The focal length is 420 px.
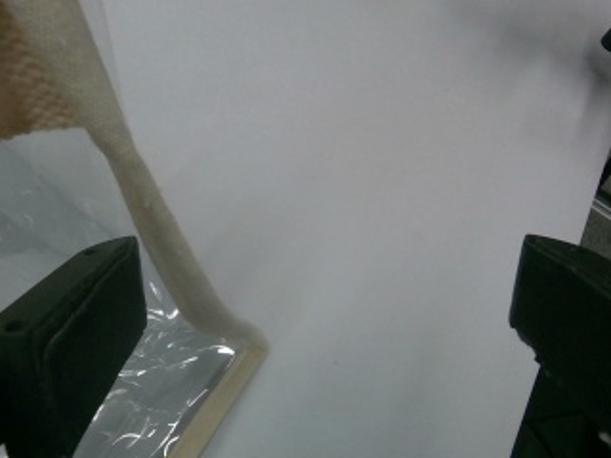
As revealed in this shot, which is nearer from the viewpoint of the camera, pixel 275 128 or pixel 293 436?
pixel 293 436

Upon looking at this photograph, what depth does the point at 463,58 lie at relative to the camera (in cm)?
36.5

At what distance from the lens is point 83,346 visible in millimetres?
65

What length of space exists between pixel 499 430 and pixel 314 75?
0.256 metres

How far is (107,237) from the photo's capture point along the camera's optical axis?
21.3cm

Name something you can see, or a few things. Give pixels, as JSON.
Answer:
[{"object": "cream edge strap", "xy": [168, 258]}]

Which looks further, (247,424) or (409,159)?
(409,159)

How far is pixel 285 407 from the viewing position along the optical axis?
20.1cm

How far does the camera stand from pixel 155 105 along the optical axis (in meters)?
0.258

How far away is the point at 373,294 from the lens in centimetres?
24.1

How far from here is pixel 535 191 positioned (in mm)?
315

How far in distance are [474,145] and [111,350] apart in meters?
0.306

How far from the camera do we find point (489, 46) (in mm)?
382

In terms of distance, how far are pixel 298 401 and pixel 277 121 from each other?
17.6 cm

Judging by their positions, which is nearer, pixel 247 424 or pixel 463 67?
pixel 247 424

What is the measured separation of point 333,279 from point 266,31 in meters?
0.201

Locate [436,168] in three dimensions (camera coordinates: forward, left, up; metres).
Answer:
(0.298, -0.092, 0.043)

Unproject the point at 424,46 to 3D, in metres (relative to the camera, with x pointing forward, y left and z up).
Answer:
(0.358, -0.102, 0.156)
